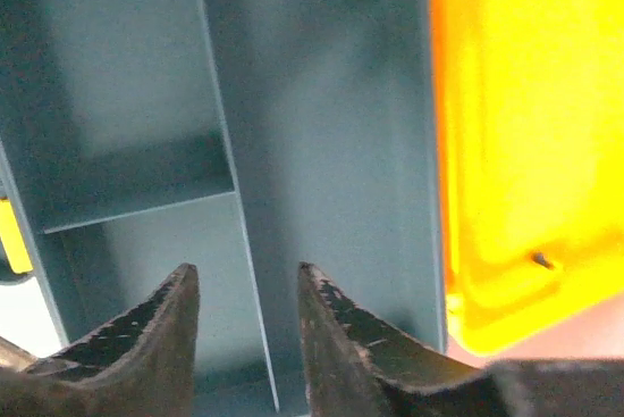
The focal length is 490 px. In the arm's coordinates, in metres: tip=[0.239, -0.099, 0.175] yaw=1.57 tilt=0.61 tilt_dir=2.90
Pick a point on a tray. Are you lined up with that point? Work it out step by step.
Tray: at (200, 75)
Where the gripper would land if it went straight down: (226, 222)
Error right in the image: about -0.009 m
Error up in the image: about 0.057 m
Image right, in the arm's axes = (cos(yaw), sin(yaw)) = (cos(1.57), sin(1.57)) = (0.001, 1.000)
Image up, in the arm's axes = (-sin(yaw), cos(yaw)) = (-1.000, 0.001)
Move = error right * image right + error up * image up = -0.009 * (0.001, 1.000) + 0.057 * (-1.000, 0.001) = (-0.057, -0.009) m
New position = tip + move = (0.239, -0.099) + (-0.057, -0.009) = (0.182, -0.108) m
Length of the move = sqrt((-0.057)^2 + (-0.009)^2) = 0.058 m
Lined up (within 0.02 m)? 0.058 >= 0.02, so no
